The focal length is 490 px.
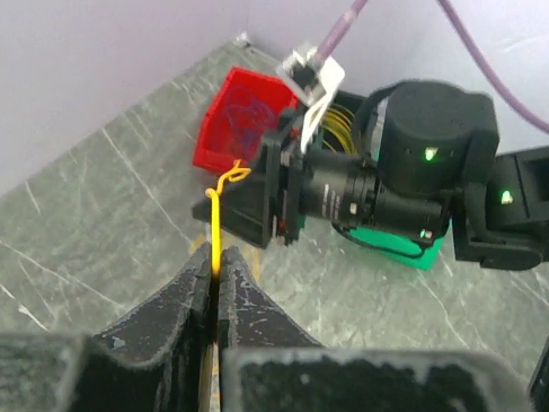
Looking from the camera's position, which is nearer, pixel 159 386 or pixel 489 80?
pixel 159 386

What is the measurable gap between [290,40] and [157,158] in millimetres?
372

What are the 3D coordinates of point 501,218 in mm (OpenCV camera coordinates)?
(157, 9, 350)

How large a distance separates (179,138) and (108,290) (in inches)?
11.16

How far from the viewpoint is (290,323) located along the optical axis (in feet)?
0.286

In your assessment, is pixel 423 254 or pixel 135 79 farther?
pixel 135 79

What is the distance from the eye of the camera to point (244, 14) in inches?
37.11

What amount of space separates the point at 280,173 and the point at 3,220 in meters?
0.477

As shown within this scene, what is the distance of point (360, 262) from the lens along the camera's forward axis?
0.694 metres

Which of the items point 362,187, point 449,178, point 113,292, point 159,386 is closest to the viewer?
point 159,386

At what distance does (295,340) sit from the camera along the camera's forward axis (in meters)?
0.077

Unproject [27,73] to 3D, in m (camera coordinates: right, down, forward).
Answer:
(-0.320, -0.171, 0.603)

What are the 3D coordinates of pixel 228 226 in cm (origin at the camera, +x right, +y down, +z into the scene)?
(-4.1, 1.8, 42.4)

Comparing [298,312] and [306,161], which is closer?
[306,161]

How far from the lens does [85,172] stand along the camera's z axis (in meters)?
0.721

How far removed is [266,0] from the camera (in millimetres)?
909

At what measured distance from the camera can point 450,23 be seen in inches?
29.06

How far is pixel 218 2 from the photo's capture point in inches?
33.68

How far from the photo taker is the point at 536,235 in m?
0.353

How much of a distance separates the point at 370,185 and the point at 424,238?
5.7 centimetres

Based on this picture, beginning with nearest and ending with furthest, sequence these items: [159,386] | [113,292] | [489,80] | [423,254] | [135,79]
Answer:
[159,386] → [113,292] → [423,254] → [489,80] → [135,79]

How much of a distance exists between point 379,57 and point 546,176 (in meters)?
0.543

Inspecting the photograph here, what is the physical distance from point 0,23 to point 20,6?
31mm
